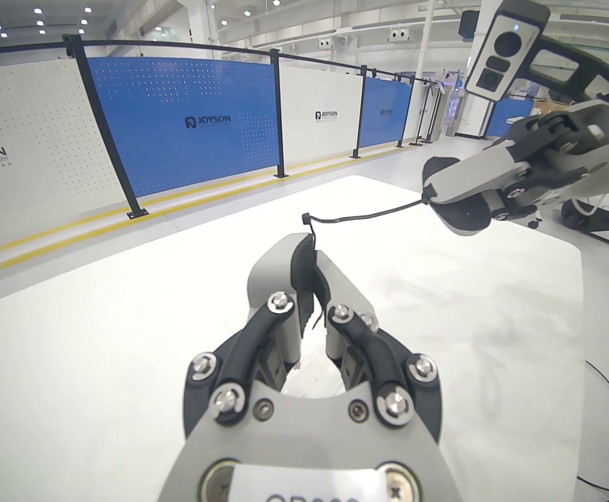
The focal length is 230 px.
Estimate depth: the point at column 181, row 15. 3057 millimetres
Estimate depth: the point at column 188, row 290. 320 millimetres
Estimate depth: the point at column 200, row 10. 2981 millimetres
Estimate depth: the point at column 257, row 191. 2078 millimetres
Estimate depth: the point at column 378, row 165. 2902 millimetres
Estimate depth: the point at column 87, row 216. 1526 millimetres
